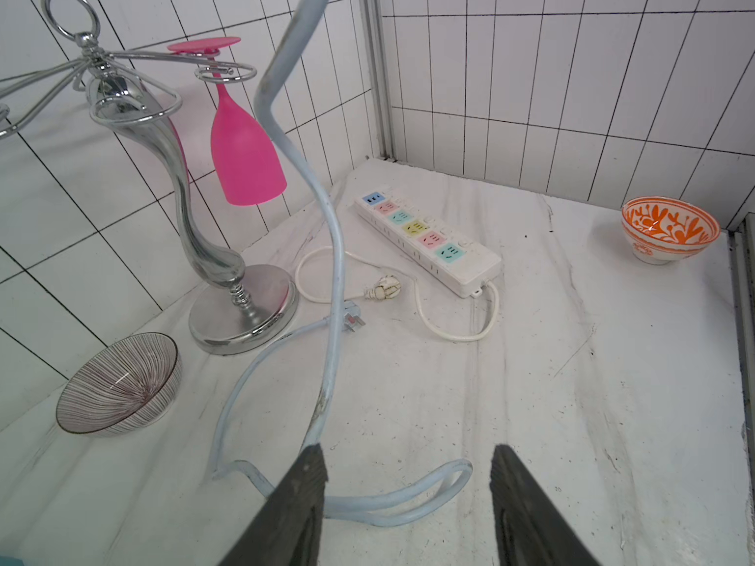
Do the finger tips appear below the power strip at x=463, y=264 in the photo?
Yes
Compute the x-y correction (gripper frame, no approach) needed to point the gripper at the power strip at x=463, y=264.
9.0 centimetres to the right, 11.1 centimetres down
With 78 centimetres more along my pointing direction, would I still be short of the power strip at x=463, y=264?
No
